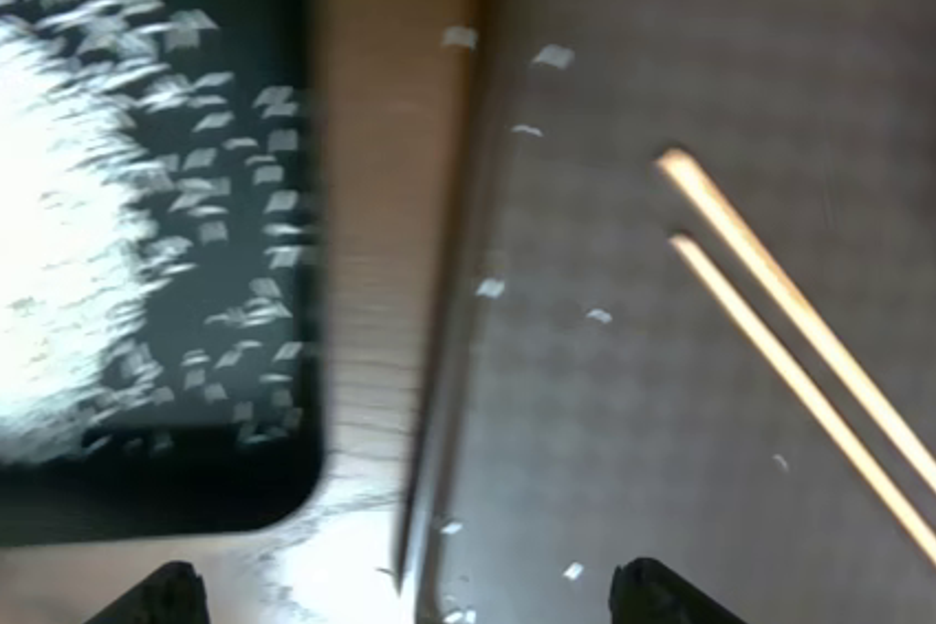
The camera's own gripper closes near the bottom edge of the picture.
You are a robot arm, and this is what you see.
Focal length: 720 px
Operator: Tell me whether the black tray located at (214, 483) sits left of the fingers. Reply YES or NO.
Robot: YES.
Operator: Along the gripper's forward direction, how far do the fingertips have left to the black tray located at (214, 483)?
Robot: Roughly 120 millimeters.
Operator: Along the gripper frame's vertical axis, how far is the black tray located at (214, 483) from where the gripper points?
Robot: Down by 72 millimeters.
